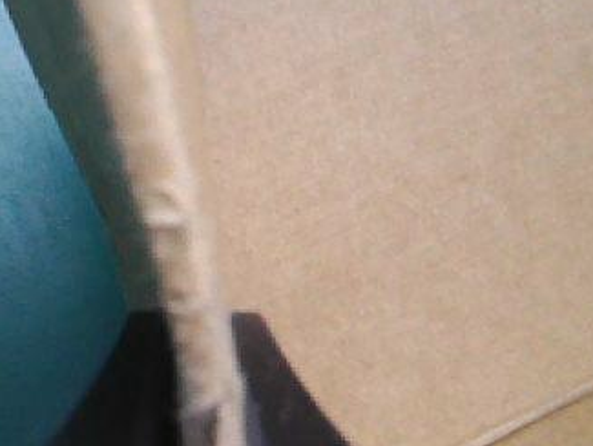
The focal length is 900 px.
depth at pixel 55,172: 30.2 cm
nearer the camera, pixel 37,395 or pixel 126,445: pixel 126,445
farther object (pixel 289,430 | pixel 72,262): pixel 72,262
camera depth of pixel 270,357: 10.4 cm
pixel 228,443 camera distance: 9.3 cm
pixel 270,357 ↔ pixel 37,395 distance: 21.2 cm
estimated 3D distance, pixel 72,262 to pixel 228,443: 21.9 cm
